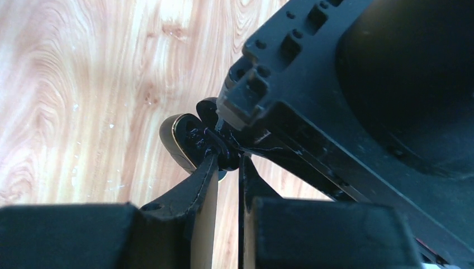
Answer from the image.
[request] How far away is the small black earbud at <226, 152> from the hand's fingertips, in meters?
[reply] 0.007 meters
